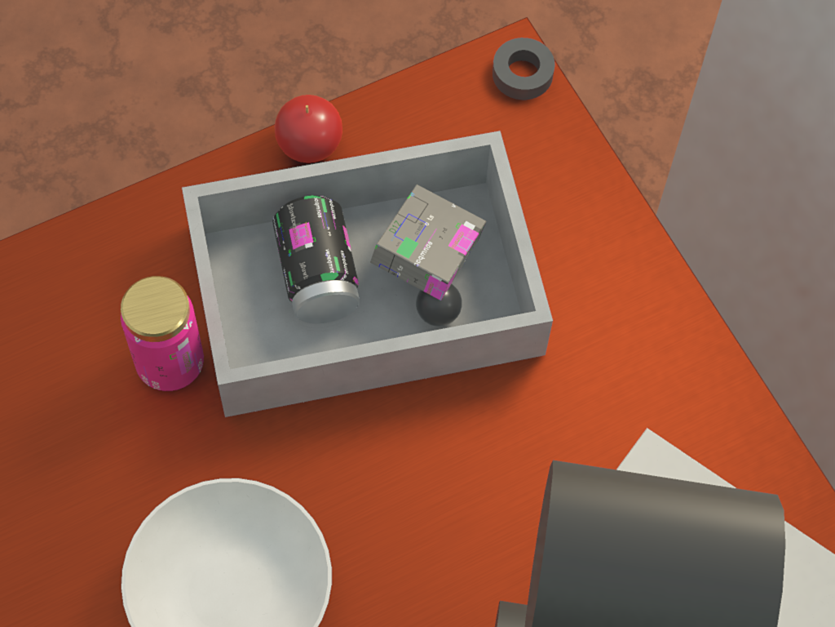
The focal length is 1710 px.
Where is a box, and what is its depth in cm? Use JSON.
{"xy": [428, 242], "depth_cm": 154.9}
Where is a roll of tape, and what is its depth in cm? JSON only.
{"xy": [530, 55], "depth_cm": 170.8}
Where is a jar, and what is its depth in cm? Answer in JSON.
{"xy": [316, 259], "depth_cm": 154.2}
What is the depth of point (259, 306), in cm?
159.3
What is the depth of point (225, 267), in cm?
161.0
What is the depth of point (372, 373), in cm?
153.2
